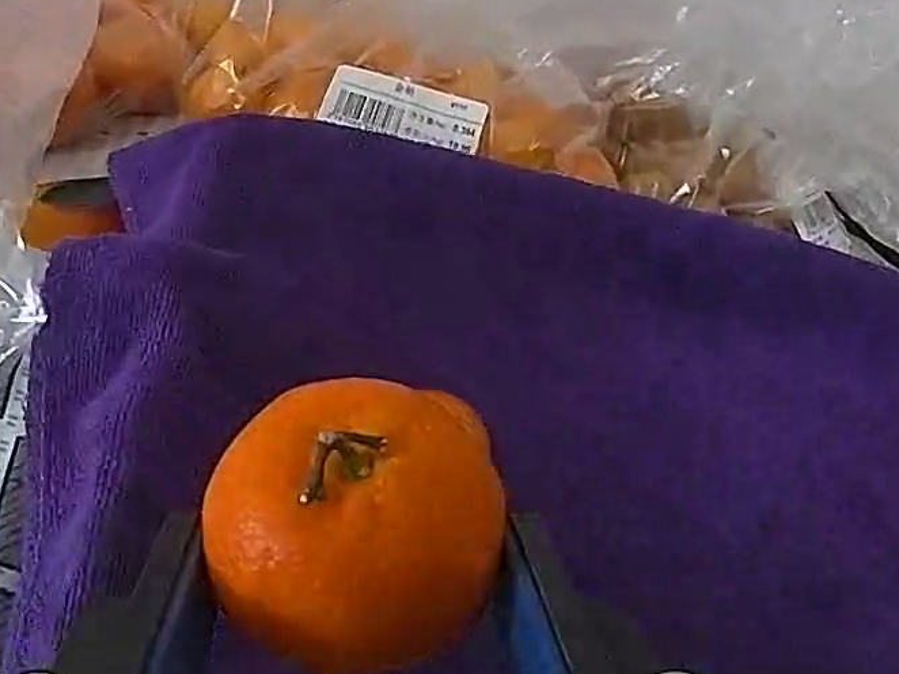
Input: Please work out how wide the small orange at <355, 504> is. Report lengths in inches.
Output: The true width of the small orange at <355, 504> is 1.6 in.
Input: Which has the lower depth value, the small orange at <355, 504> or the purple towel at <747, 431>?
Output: Of the purple towel at <747, 431> and the small orange at <355, 504>, the one nearer the lens is the small orange.
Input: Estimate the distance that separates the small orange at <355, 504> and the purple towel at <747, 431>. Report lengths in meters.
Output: Taking depth into account, the small orange at <355, 504> and the purple towel at <747, 431> are 0.187 m apart.
